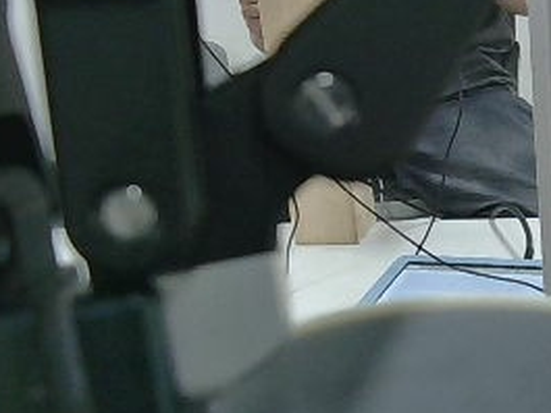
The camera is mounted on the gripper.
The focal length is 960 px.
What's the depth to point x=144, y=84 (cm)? Roughly 9.1 cm from the viewpoint.
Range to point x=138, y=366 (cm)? Its depth is about 9.7 cm.
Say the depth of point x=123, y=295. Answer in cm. Point x=123, y=295 sits about 9.8 cm away.
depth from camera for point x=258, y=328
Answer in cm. 9.9 cm, roughly.
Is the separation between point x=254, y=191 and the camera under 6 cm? No.
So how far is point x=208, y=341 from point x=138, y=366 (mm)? 7 mm
